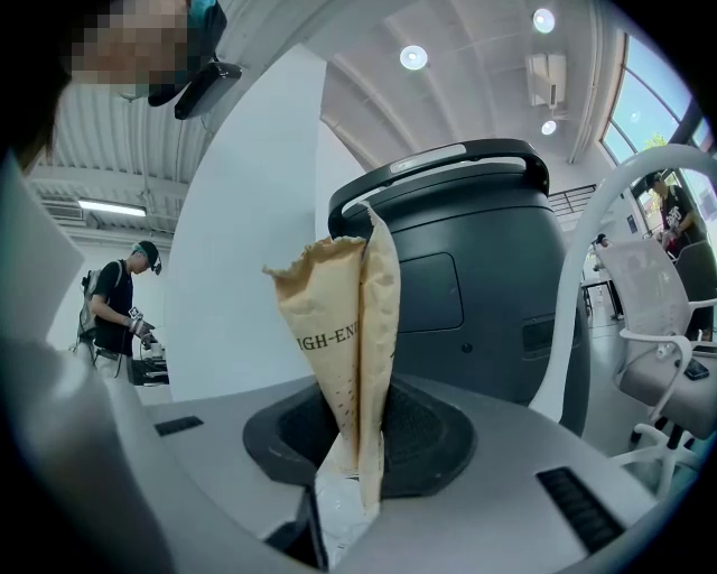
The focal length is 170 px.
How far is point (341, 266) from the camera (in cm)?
6.9
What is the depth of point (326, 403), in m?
0.08
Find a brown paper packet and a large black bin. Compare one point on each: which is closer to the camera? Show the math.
Brown paper packet: at (379, 269), depth ≈ 7.3 cm
Large black bin: at (476, 230), depth ≈ 24.1 cm
Comparison: 7.3 < 24.1
Answer: brown paper packet
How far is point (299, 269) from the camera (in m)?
0.07
